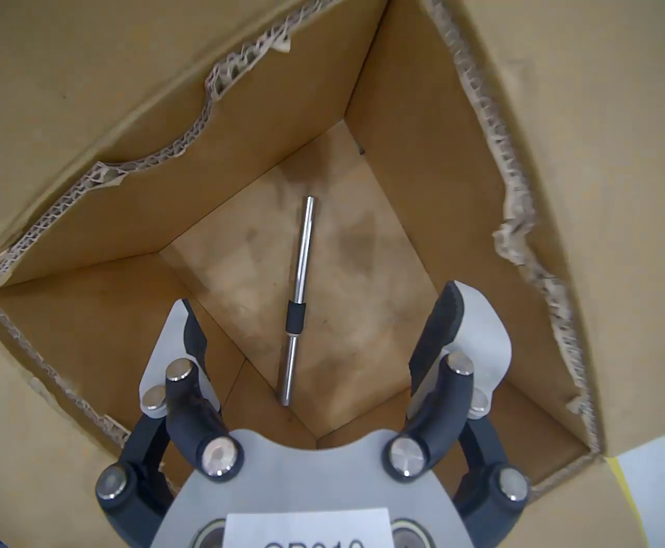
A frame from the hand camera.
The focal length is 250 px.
Note to self: check how much farther the metal rod at column 303, row 258 is from the camera than the spot at column 175, row 106. Measure in mm.

155

how much farther is the cardboard box at column 94, row 305 compared to the spot at column 561, row 247
Measure in mm.

53

What's the 3D distance the spot at column 175, row 106 to the metal rod at column 303, row 258? Measure in mm.

167

Say the depth of the spot at column 548, row 535. Measure in mm.

151

Depth ordering question: the spot at column 109, row 275 in front of the spot at column 306, row 151 relative to the camera? Write 1 for yes and 0 for no.

1

How far into the scene is the spot at column 440, row 111, counting from the camera? Measure in mm.

113

Where along the depth axis is the spot at column 548, row 120, counting from the camera? Measure in mm.

90

